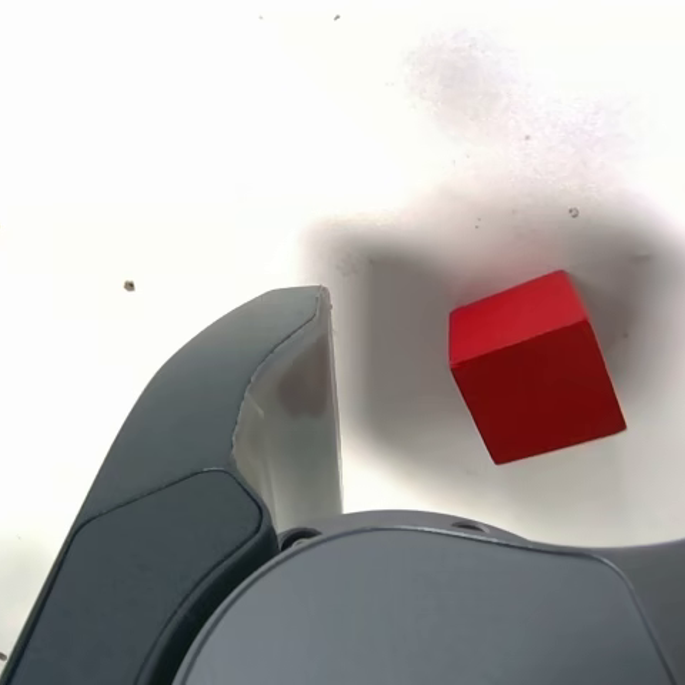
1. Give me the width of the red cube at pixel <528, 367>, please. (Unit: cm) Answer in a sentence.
The red cube at pixel <528, 367> is roughly 3.9 centimeters across.
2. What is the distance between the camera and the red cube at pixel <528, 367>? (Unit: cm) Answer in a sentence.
The distance from the camera to the red cube at pixel <528, 367> is 15.9 centimeters.
